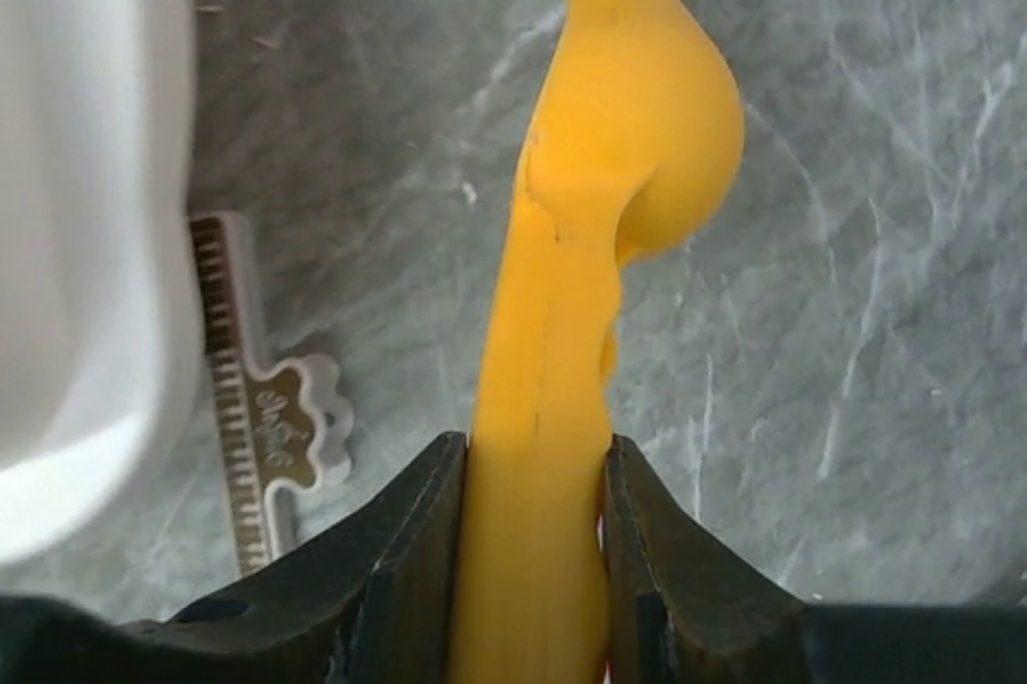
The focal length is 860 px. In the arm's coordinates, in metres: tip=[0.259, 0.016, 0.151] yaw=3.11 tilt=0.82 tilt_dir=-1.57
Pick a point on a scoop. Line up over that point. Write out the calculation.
Scoop: at (633, 142)
Where the gripper would land: (535, 457)
Error right in the image ≈ 0.017 m
Error up in the image ≈ 0.058 m
Image right, in the arm's axes = (cos(yaw), sin(yaw)) = (cos(3.11), sin(3.11)) = (-1.000, 0.032)
Image up, in the arm's axes = (-sin(yaw), cos(yaw)) = (-0.032, -1.000)
Move = error right * image right + error up * image up = 0.017 * (-1.000, 0.032) + 0.058 * (-0.032, -1.000) = (-0.019, -0.057) m
Goal = tip + move = (0.259, 0.016) + (-0.019, -0.057) = (0.240, -0.041) m
Distance to move = sqrt((-0.019)^2 + (-0.057)^2) = 0.060 m
Lined up before moving (within 0.02 m)? 0.060 >= 0.02, so no
